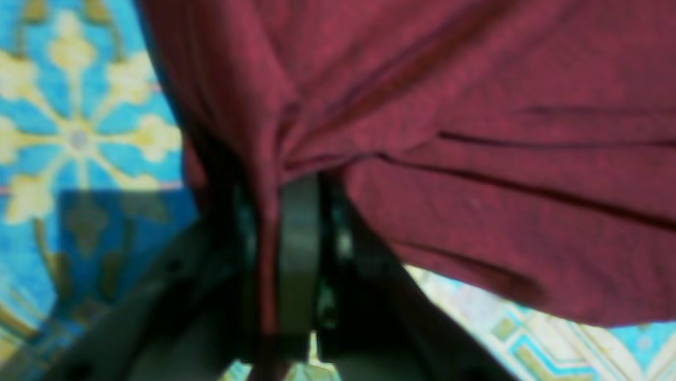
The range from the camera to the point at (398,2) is 0.13 m.
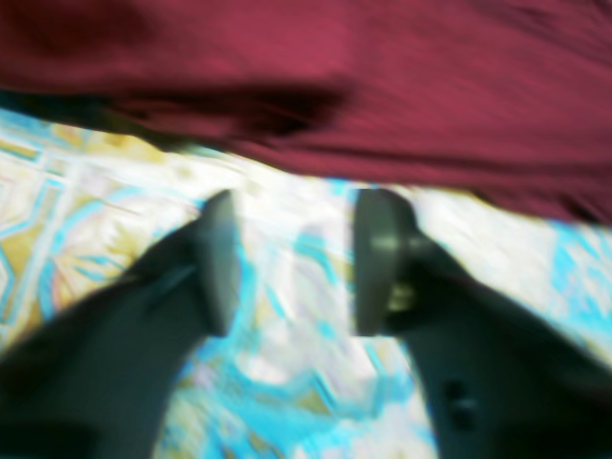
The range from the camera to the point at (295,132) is 0.18 m.
